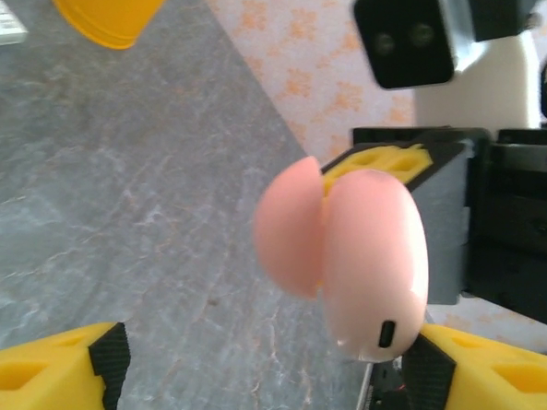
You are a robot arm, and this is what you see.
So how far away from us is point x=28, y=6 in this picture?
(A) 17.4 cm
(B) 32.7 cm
B
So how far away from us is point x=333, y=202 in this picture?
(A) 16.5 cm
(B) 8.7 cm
B
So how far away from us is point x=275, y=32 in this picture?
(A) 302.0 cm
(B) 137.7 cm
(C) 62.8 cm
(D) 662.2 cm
C
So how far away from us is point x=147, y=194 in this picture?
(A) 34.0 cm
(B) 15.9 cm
A
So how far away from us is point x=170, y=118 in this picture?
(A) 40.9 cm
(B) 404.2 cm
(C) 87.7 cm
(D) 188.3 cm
A
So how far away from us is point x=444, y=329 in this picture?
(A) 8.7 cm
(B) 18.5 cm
A
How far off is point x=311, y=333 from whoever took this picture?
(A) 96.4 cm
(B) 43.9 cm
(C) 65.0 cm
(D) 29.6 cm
B
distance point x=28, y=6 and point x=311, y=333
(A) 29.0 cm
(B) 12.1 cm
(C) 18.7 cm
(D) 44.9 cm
D
